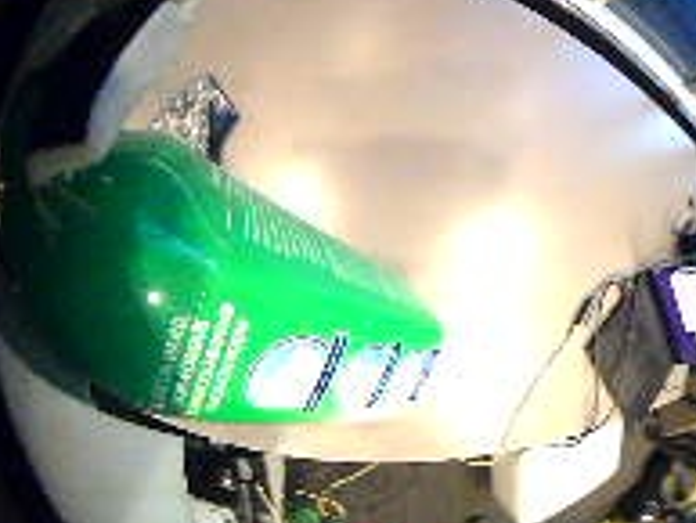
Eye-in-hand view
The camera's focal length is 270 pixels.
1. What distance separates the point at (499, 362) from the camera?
0.364 meters
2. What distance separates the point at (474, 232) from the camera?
0.368 meters
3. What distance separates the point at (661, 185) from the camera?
0.362 meters
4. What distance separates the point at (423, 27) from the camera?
0.382 meters
